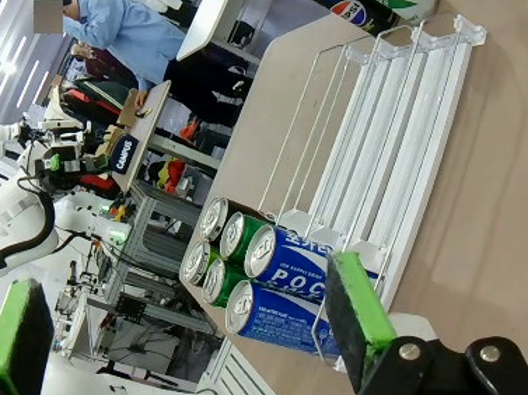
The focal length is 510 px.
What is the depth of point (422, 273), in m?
0.449
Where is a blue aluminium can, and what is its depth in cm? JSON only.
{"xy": [285, 261], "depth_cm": 44.2}
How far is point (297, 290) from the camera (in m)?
0.451
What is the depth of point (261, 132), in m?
1.005
